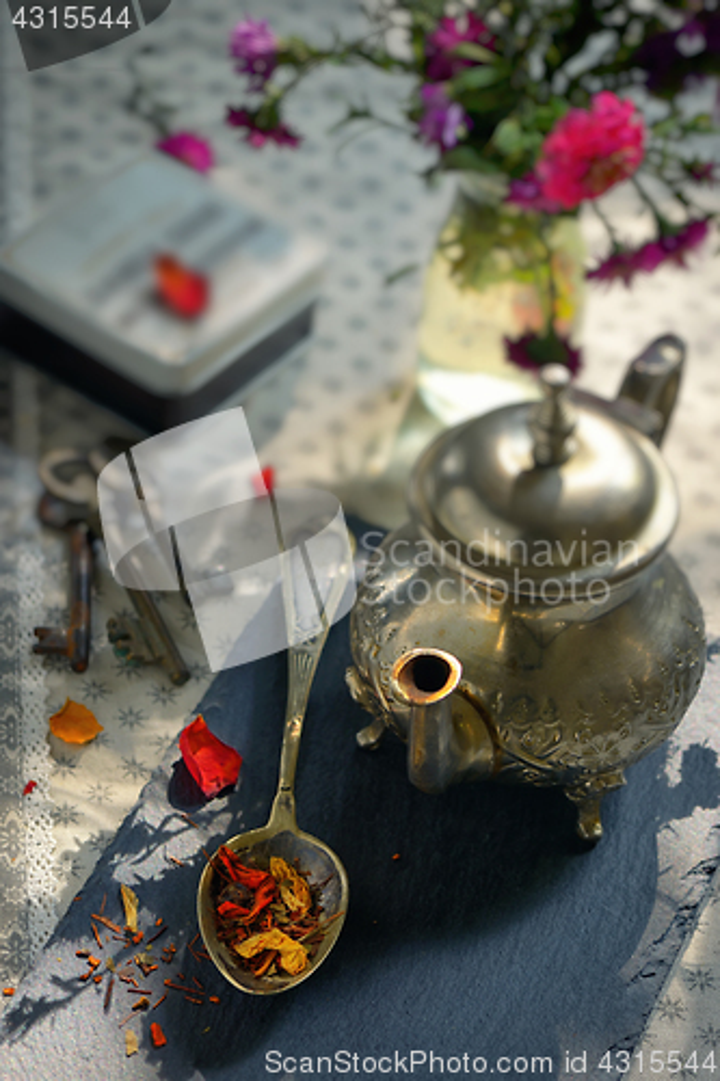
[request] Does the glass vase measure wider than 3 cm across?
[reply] Yes.
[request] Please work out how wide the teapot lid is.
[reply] Somewhere near 6.7 cm.
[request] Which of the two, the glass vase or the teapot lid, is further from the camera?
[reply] The glass vase, I'd say.
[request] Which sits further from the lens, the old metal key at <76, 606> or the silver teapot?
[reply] The more distant is the old metal key.
